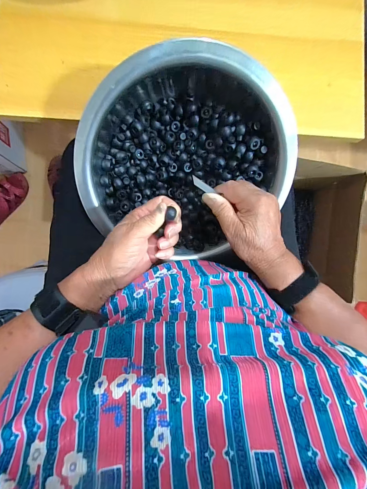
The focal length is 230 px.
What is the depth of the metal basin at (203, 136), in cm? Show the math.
Opposite edges: (73, 149), (297, 147)
Actual size: about 31.0 cm
Size in pixels = sqrt((297 - 73)^2 + (149 - 147)^2) = 224 px
Depth = focal length * actual size / size in pixels = 230 * 31.0 / 224 = 31.8 cm
